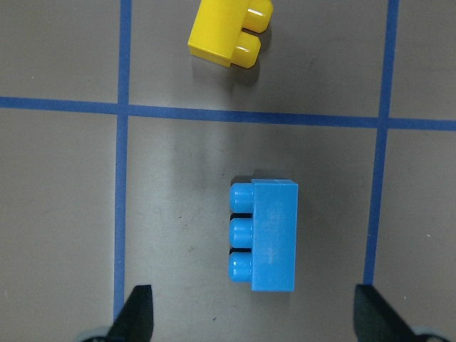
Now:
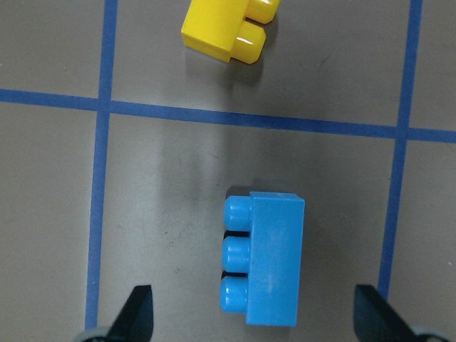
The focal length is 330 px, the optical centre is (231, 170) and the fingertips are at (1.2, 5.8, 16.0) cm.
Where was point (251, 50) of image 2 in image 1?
[248, 57]
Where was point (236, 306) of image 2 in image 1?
[243, 276]
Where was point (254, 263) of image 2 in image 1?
[257, 239]
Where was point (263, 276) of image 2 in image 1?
[264, 249]
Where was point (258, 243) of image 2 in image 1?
[259, 222]
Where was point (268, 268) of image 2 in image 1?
[269, 243]
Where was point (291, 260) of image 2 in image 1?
[288, 235]
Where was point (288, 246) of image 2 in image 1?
[285, 224]
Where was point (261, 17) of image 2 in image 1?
[257, 27]
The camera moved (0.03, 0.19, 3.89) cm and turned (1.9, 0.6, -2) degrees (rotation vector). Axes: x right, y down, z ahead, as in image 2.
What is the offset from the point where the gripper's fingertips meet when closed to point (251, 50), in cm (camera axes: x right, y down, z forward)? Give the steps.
In image 1: (248, 57)
Lens distortion: small
Without the rotation = (248, 57) rotated by (-1.9, -0.6, 2) degrees = (248, 70)
Parallax in y = 70 - 50 = 20 px
Pixels from centre = 70 - 170 = -100 px
Depth = (focal length * move down - pixels from centre * move ahead) / parallax = (330 * 0.19 - (-100) * 3.89) / 20 = (62.7 - (-389)) / 20 = 451.7 / 20 = 22.6 cm
Right of the camera = (x - centre x) * depth / focal length = (251 - 231) * 22.6 / 330 = 1.4 cm
Down from the camera = (y - centre y) * depth / focal length = (50 - 170) * 22.6 / 330 = -8.2 cm
From the fingertips = (right, down, depth) - fingertips = (1.4, -8.2, 22.6) - (1.2, 5.8, 16.0) = (0.2, -14.0, 6.6) cm
Between the fingers? no
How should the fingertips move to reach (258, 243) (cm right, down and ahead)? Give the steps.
In image 1: (259, 222)
Lens distortion: small
Without the rotation = (259, 222) rotated by (-1.9, -0.6, 2) degrees = (254, 234)
Parallax in y = 234 - 243 = -9 px, too small to triangulate
Depth by eye ≈ 22.6 cm
Right of the camera = (x - centre x) * depth / focal length = (258 - 231) * 22.6 / 330 = 1.8 cm
Down from the camera = (y - centre y) * depth / focal length = (243 - 170) * 22.6 / 330 = 5.0 cm
From the fingertips = (right, down, depth) - fingertips = (1.8, 5.0, 22.6) - (1.2, 5.8, 16.0) = (0.6, -0.8, 6.6) cm
Between the fingers? no
